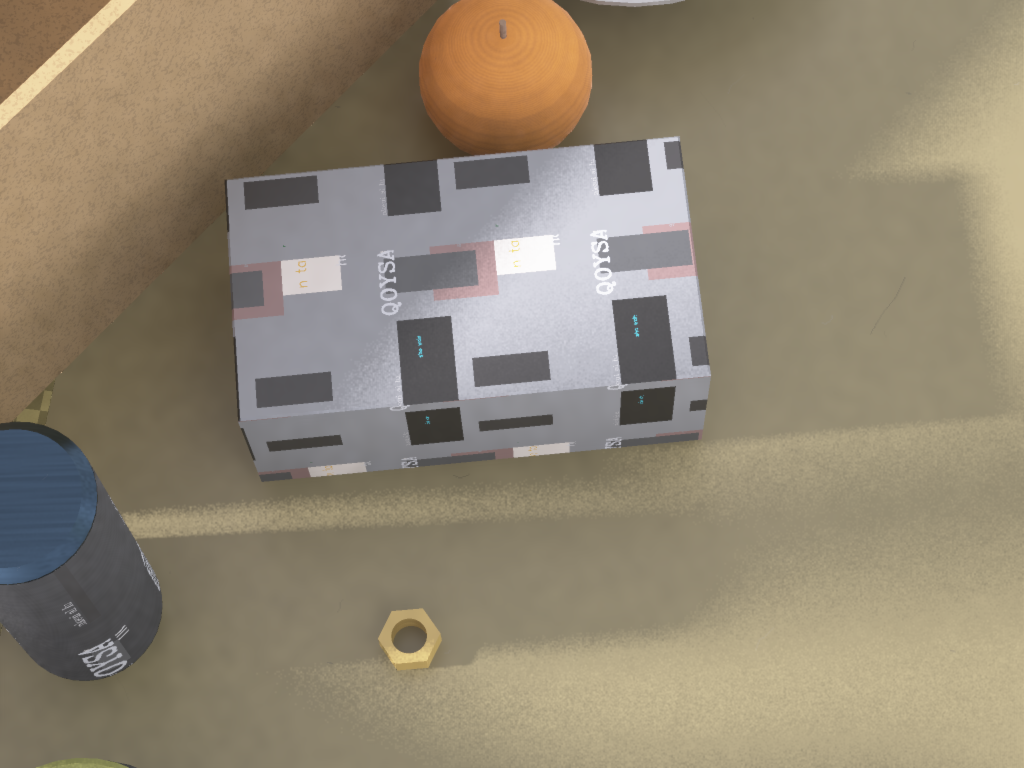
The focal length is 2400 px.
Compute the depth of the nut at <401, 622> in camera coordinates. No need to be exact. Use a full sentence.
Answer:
The camera is separated from the nut at <401, 622> by 34 inches.
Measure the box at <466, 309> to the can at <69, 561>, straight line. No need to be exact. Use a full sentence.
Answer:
The 3D distance between the box at <466, 309> and the can at <69, 561> comes to 7 inches.
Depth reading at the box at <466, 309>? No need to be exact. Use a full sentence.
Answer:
The box at <466, 309> appears at a camera distance of 33 inches.
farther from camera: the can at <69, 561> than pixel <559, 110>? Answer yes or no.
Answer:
No
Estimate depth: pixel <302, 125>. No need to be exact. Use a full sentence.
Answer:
Pixel <302, 125> has a depth from the camera of 36 inches.
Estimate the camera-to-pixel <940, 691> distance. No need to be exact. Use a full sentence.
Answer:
Seen from the camera, pixel <940, 691> lies at a depth of 33 inches.
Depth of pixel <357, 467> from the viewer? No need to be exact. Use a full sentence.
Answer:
Seen from the camera, pixel <357, 467> lies at a depth of 35 inches.
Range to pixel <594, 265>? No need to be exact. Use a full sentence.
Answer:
Pixel <594, 265> has a depth from the camera of 33 inches.
